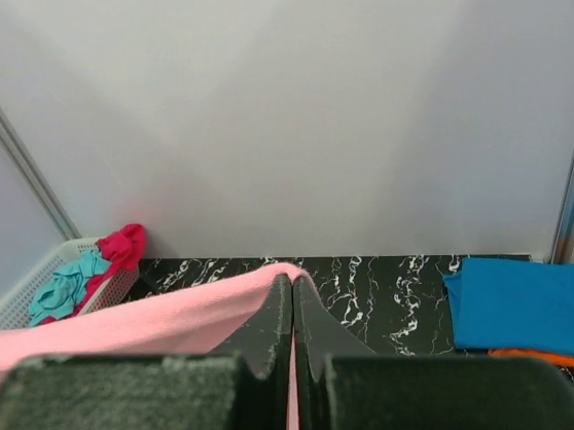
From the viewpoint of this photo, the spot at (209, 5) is 70 centimeters away.
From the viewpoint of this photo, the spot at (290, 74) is 74 centimeters away.
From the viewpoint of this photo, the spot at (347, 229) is 92 centimeters away.
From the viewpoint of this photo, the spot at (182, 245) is 107 centimeters away.
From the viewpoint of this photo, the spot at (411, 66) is 68 centimeters away.
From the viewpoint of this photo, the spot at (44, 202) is 104 centimeters away.
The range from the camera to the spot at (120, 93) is 83 centimeters.
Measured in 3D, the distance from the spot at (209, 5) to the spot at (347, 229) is 52 centimeters.
